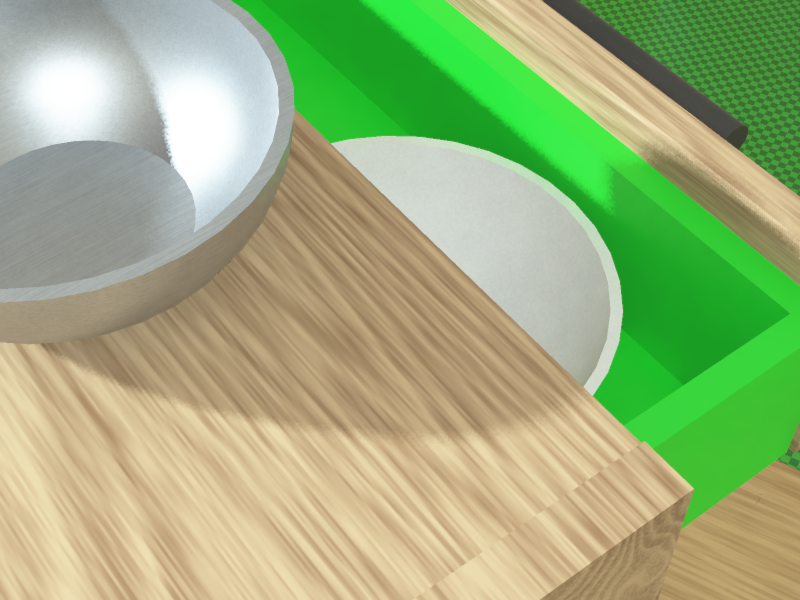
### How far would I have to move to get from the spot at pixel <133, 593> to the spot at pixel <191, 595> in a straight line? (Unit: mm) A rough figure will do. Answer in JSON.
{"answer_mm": 10}

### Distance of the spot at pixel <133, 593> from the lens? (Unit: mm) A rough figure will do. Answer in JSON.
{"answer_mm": 227}

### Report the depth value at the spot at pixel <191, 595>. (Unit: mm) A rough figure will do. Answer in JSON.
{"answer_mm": 227}

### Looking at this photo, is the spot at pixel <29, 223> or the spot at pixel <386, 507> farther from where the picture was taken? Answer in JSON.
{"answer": "spot at pixel <29, 223>"}

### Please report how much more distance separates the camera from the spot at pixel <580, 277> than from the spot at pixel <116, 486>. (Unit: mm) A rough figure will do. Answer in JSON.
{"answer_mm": 103}

